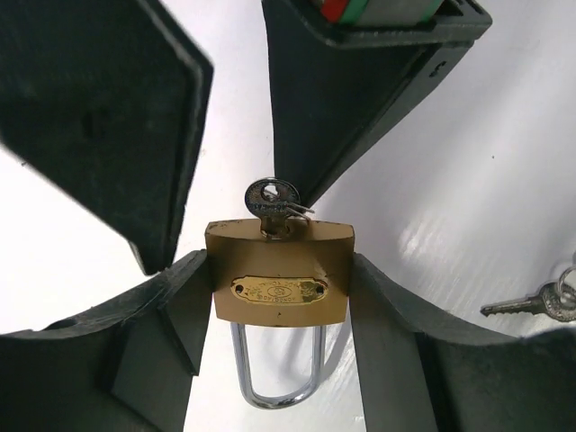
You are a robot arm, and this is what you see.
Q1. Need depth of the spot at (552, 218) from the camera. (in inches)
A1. 6.9 in.

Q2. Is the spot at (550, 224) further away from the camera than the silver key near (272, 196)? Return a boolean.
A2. True

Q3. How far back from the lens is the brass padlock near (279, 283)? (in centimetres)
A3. 13.5 cm.

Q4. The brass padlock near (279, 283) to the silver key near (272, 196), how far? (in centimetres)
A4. 3.4 cm.

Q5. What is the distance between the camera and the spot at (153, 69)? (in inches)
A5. 2.0 in.

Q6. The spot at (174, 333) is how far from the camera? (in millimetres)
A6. 96 mm.

